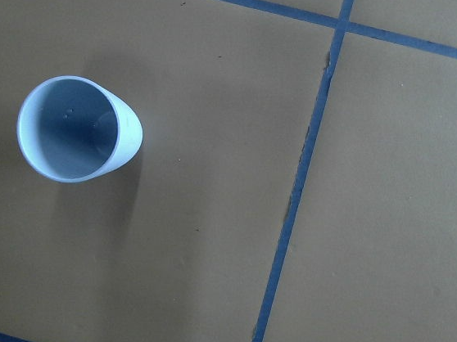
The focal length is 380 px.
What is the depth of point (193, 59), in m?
0.381
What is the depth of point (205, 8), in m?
0.380
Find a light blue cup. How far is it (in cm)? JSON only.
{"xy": [79, 132], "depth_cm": 37.0}
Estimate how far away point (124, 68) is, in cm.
38.3
